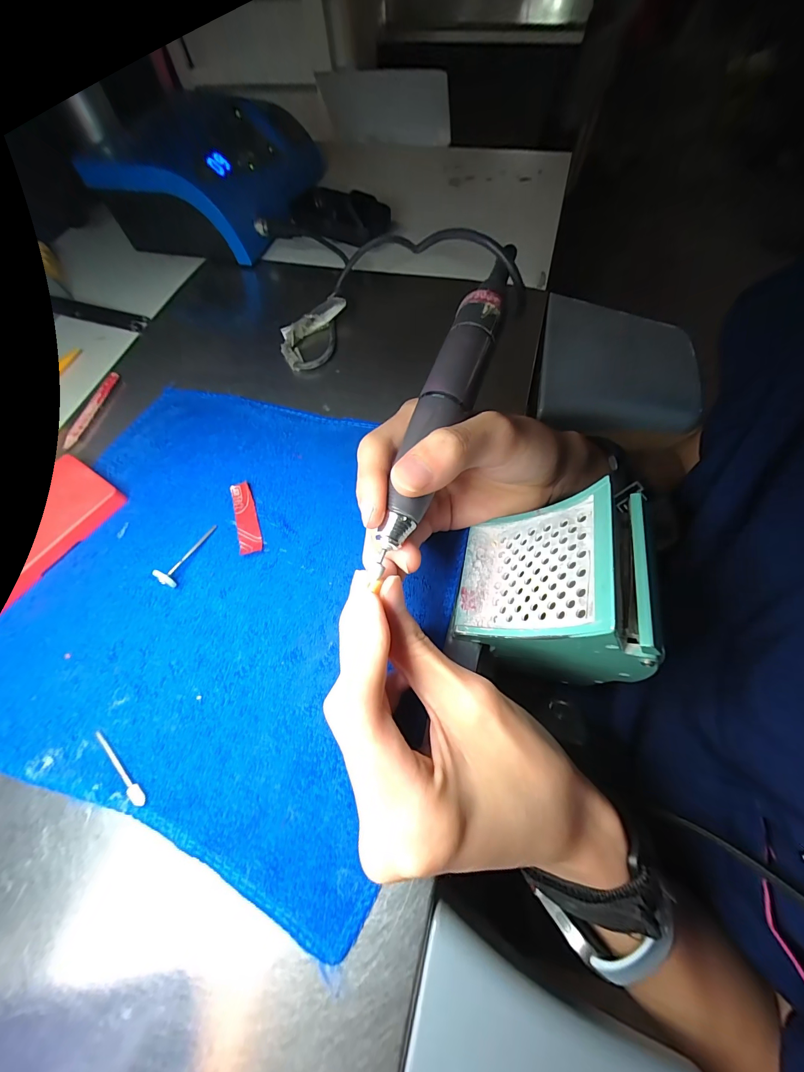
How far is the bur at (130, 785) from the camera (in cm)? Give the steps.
Edge pixels: (95, 733), (144, 805)
True size: about 4.4 cm
Size in the image = sqrt((144 - 95)^2 + (805 - 733)^2) = 87 px
Focal length: about 370 px
Distance from the camera = focal length * true size / size in the image = 370 * 4.4 / 87 = 18.7 cm
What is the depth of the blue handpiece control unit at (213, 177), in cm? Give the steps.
Edge pixels: (73, 164), (323, 164)
True size: about 27.2 cm
Size in the image = 323 - 73 = 250 px
Distance from the camera = focal length * true size / size in the image = 370 * 27.2 / 250 = 40.3 cm
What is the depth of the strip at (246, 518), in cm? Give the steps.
Edge pixels: (241, 482), (252, 553)
True size: about 4.9 cm
Size in the image = sqrt((252 - 241)^2 + (553 - 482)^2) = 72 px
Distance from the camera = focal length * true size / size in the image = 370 * 4.9 / 72 = 25.2 cm
